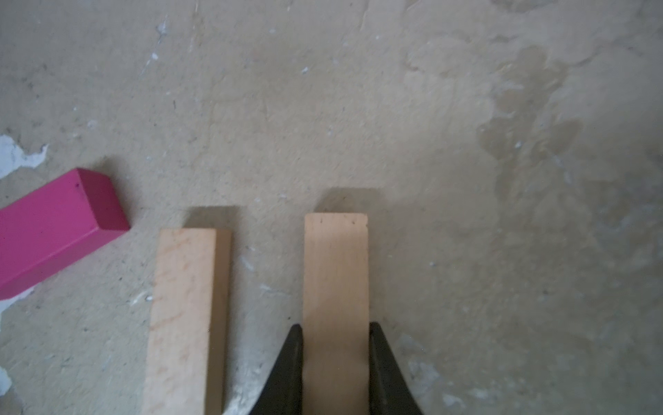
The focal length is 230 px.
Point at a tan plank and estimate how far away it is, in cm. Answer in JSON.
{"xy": [335, 324], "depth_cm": 8.5}
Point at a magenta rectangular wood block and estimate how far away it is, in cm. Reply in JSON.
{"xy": [67, 218], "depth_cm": 9.7}
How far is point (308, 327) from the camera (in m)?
0.085
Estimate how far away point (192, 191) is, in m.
0.112
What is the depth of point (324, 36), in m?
0.119
